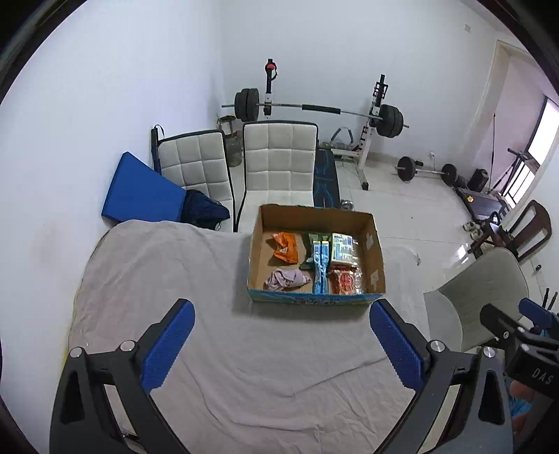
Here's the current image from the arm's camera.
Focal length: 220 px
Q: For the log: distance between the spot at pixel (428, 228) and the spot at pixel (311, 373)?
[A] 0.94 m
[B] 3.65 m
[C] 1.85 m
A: C
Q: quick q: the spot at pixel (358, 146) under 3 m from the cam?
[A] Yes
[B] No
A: A
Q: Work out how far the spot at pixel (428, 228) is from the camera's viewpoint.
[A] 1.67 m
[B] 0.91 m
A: A
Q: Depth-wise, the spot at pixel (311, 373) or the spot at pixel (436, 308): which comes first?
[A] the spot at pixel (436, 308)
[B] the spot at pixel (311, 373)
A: B
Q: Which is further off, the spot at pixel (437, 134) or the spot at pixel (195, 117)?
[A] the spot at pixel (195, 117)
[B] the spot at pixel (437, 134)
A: B
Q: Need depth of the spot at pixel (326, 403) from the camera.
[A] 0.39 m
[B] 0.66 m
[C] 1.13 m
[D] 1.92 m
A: A
